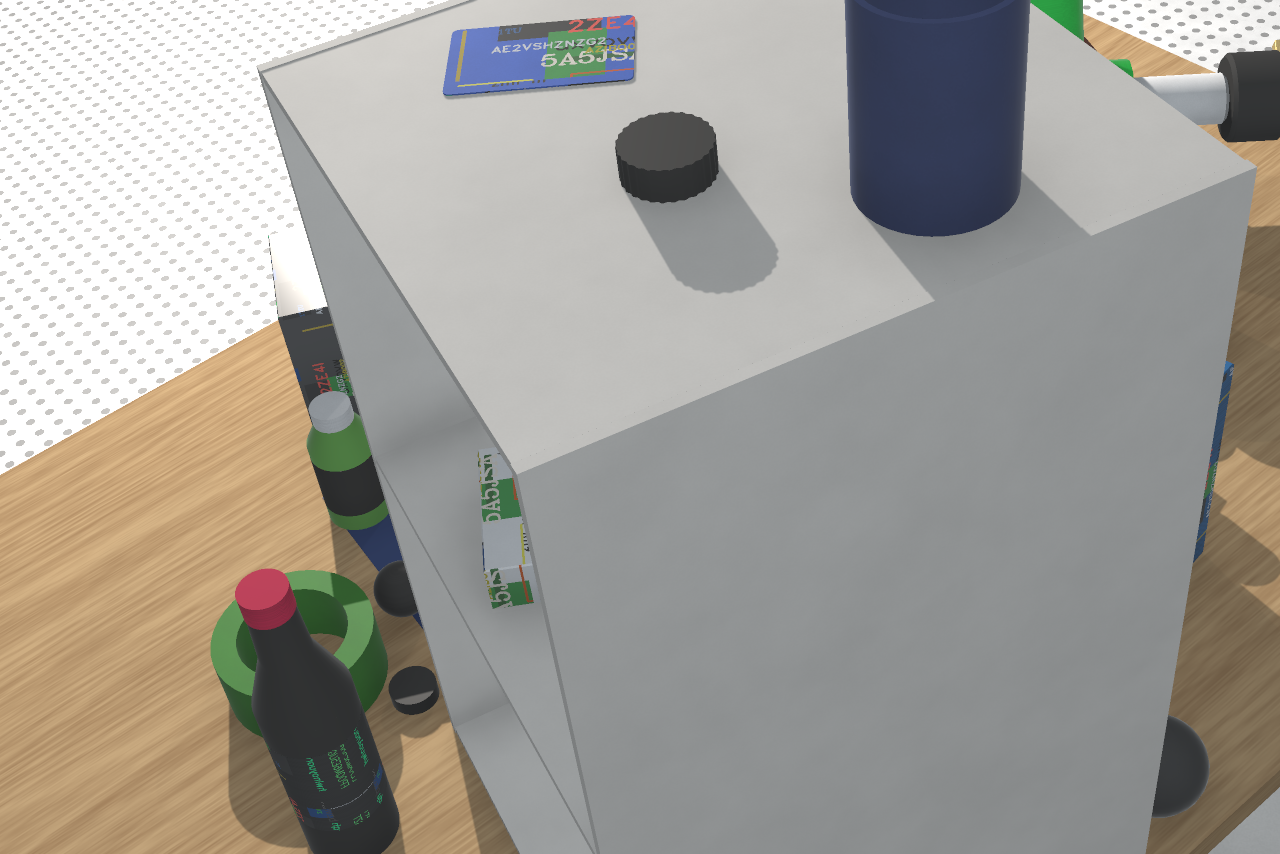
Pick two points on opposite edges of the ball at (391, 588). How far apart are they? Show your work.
Physical span: about 3.6 cm
Edge pixels: (385, 566), (399, 616)
Span in pixels = sqrt((399 - 385)^2 + (616 - 566)^2) = 52 px
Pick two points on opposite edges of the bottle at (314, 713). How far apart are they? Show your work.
Physical span: about 5.8 cm
Edge pixels: (262, 733), (358, 697)
Span in pixels = sqrt((358 - 262)^2 + (733 - 697)^2) = 103 px
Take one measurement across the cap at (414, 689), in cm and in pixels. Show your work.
Physical span: about 3.2 cm
Edge pixels: (391, 698), (436, 682)
Span in pixels = sqrt((436 - 391)^2 + (698 - 682)^2) = 48 px
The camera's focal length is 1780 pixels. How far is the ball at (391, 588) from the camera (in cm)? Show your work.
Depth = focal length * physical span / span in pixels = 1780 * 3.6 / 52 = 123.2 cm
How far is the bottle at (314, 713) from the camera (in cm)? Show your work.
Depth = focal length * physical span / span in pixels = 1780 * 5.8 / 103 = 100.2 cm
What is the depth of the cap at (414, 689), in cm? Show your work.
Depth = focal length * physical span / span in pixels = 1780 * 3.2 / 48 = 118.7 cm
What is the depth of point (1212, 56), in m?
2.724
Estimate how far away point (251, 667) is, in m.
1.227
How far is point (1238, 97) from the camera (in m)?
1.422
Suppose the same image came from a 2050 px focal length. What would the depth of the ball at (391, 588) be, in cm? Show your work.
Depth = focal length * physical span / span in pixels = 2050 * 3.6 / 52 = 141.9 cm
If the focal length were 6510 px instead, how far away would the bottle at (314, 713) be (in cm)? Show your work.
Depth = focal length * physical span / span in pixels = 6510 * 5.8 / 103 = 366.6 cm
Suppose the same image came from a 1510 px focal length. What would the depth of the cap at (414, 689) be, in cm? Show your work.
Depth = focal length * physical span / span in pixels = 1510 * 3.2 / 48 = 100.7 cm
